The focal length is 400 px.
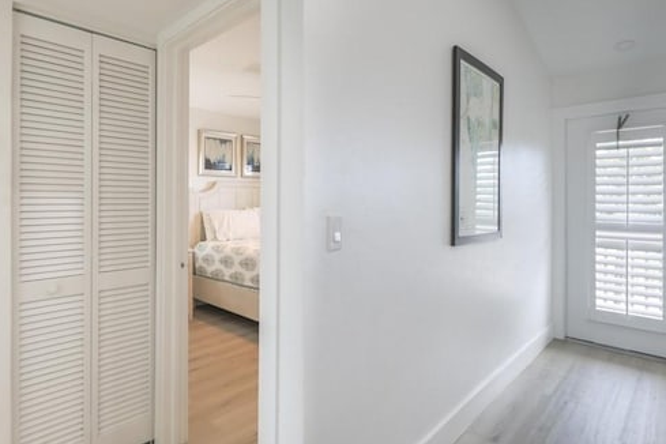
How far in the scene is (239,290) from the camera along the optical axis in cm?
387

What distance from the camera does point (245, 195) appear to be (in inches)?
216

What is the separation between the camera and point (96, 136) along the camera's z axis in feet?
5.51

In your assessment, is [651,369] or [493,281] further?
[651,369]

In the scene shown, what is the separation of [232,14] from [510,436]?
241 cm

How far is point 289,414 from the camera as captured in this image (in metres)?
1.28

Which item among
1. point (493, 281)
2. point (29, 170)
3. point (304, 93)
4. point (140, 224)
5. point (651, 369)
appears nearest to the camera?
point (304, 93)

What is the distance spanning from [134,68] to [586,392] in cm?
324

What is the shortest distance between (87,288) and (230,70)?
95.1 inches

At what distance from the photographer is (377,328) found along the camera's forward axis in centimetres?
157

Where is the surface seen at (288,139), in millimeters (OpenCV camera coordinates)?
(-147, -261, 1245)

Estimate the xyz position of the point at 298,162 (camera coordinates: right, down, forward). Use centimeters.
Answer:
(-11, -18, 122)

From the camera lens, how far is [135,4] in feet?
5.14

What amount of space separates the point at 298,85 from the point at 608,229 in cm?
325

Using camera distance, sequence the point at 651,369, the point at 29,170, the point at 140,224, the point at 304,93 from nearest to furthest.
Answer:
1. the point at 304,93
2. the point at 29,170
3. the point at 140,224
4. the point at 651,369

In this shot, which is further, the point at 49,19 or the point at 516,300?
the point at 516,300

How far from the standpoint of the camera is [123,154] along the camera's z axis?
1.78 metres

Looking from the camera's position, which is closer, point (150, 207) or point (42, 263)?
point (42, 263)

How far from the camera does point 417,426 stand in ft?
6.01

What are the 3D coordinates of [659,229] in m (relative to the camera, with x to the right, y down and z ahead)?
(2.43, 0.05, 3.24)

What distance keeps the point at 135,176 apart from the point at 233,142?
11.7 ft

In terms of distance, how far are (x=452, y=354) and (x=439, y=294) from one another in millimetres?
365

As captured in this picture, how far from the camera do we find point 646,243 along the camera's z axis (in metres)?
3.30
